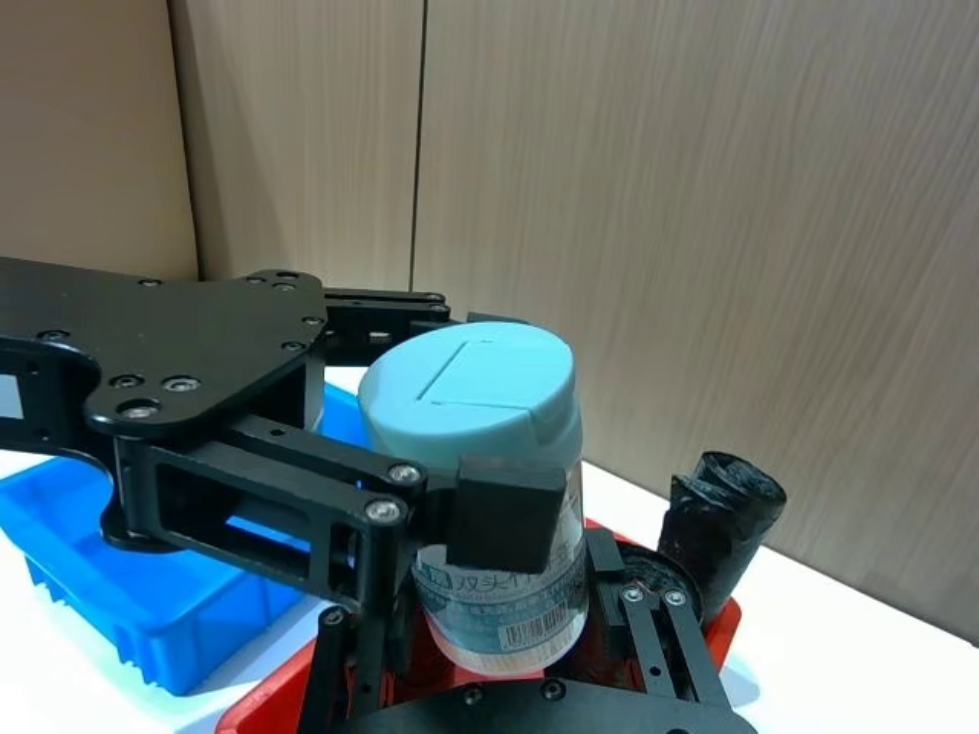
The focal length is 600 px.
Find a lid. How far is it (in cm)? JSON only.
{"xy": [484, 389], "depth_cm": 11.6}
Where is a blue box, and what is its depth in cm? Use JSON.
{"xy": [178, 612], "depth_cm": 30.8}
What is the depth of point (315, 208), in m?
0.711
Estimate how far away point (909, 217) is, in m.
0.383
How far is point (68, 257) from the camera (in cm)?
73.5
